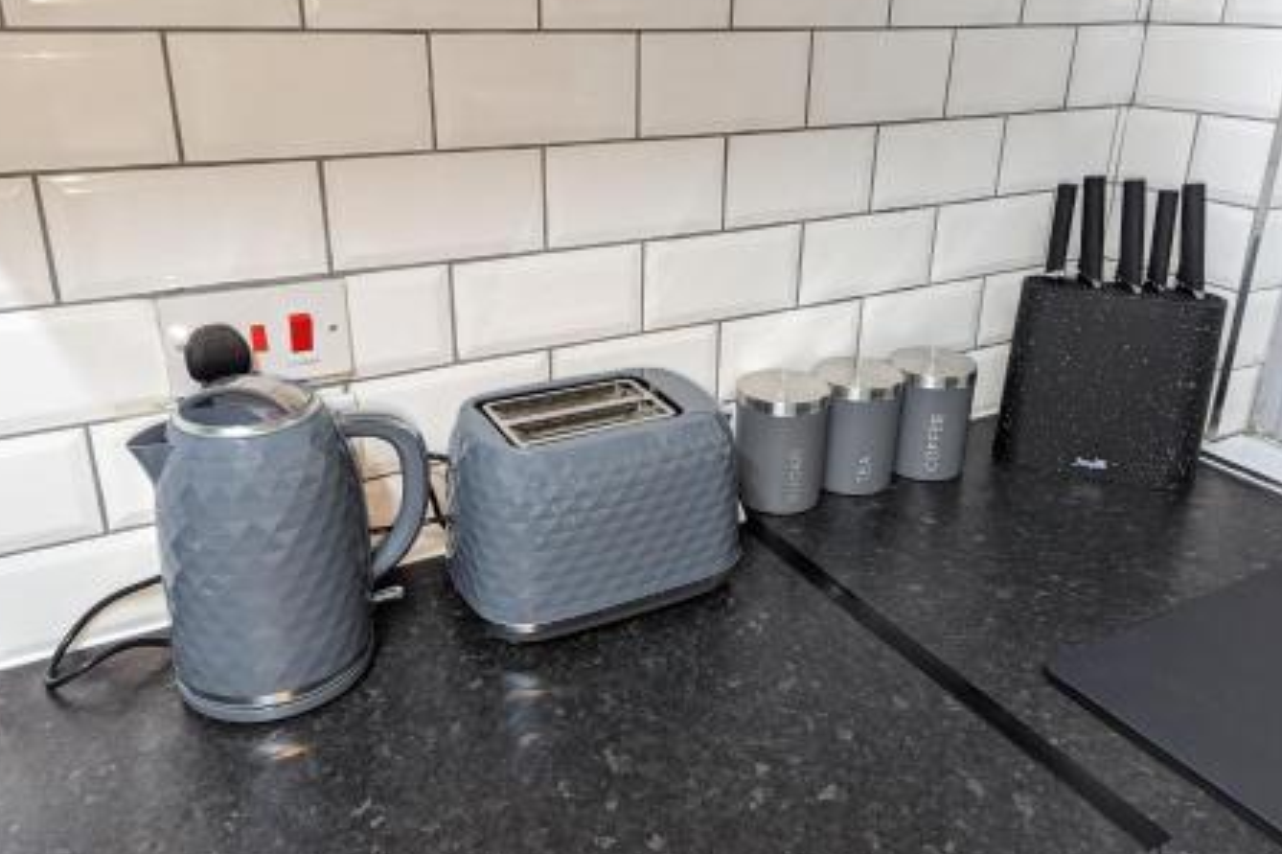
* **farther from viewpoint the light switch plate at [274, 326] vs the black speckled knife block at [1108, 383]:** the black speckled knife block
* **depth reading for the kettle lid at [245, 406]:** 94.5 cm
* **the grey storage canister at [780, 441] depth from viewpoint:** 124.3 cm
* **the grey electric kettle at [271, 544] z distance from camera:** 94.8 cm
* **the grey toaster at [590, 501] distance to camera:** 105.8 cm
